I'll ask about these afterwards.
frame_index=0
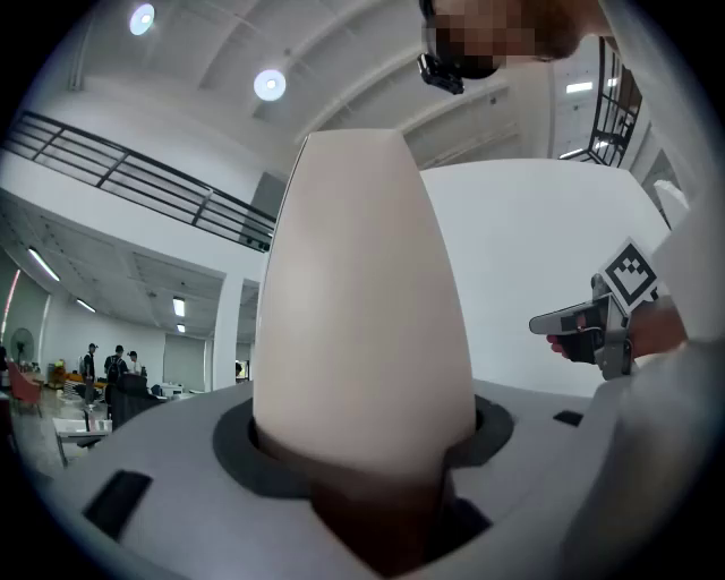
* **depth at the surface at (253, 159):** 2.62 metres.
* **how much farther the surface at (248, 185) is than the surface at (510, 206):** 1.60 metres.
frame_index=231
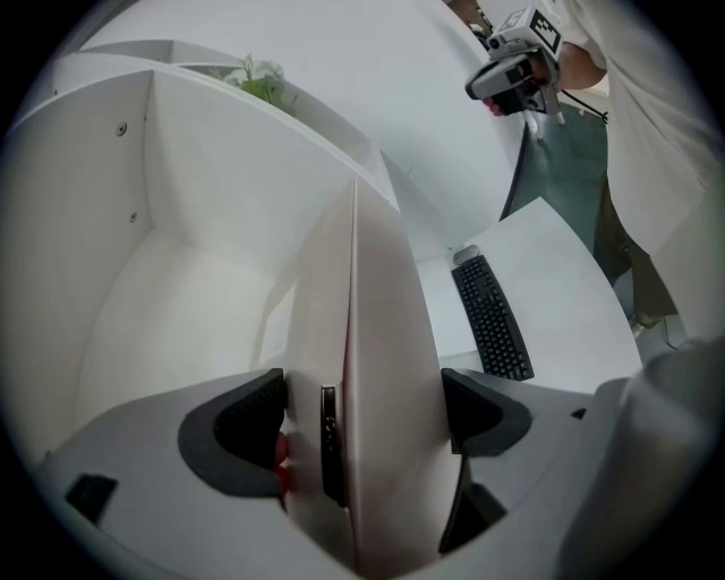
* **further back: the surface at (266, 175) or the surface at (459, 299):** The surface at (459, 299).
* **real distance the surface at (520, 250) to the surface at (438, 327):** 0.40 metres.
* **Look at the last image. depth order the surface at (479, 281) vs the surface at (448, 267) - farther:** The surface at (448, 267).
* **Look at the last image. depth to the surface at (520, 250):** 0.46 metres.
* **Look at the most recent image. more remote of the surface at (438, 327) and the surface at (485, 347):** The surface at (438, 327).
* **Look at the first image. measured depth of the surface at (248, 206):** 2.40 metres.
